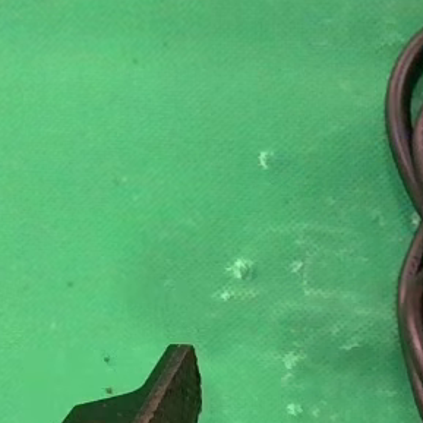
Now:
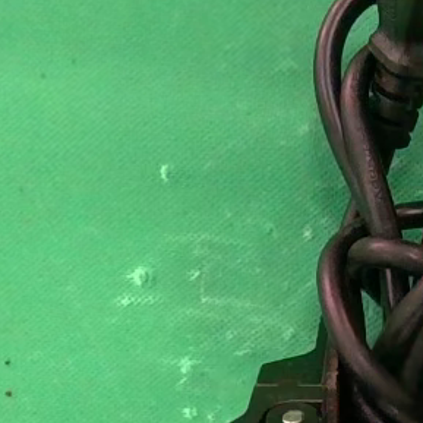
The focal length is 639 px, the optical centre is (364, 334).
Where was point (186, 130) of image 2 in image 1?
[286, 114]
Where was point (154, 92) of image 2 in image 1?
[251, 74]
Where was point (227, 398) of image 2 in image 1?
[331, 394]
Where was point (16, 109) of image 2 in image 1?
[108, 97]
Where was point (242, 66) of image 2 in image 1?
[345, 41]
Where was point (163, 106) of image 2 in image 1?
[261, 88]
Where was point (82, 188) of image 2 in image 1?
[178, 178]
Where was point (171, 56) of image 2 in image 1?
[269, 33]
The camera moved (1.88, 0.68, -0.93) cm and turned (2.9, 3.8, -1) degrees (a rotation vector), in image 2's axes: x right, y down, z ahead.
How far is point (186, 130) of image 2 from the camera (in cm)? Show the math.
Same point in image 1: (286, 114)
Lens distortion: small
Without the rotation = (286, 114) rotated by (-2.9, -3.8, 1) degrees = (248, 146)
Parallax in x = 248 − 186 = 62 px
Pixels from centre = 248 − 364 = -116 px
Depth = (focal length × move right − pixels from centre × move ahead) / parallax = (639 × 1.88 − (-116) × (-0.93)) / 62 = (1201.32 − 107.88) / 62 = 1093.44 / 62 = 17.6 cm
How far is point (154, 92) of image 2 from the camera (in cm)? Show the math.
Same point in image 1: (251, 74)
Lens distortion: small
Without the rotation = (251, 74) rotated by (-2.9, -3.8, 1) degrees = (214, 105)
Parallax in x = 214 − 154 = 60 px
Pixels from centre = 214 − 364 = -150 px
Depth = (focal length × move right − pixels from centre × move ahead) / parallax = (639 × 1.88 − (-150) × (-0.93)) / 60 = (1201.32 − 139.5) / 60 = 1061.82 / 60 = 17.7 cm
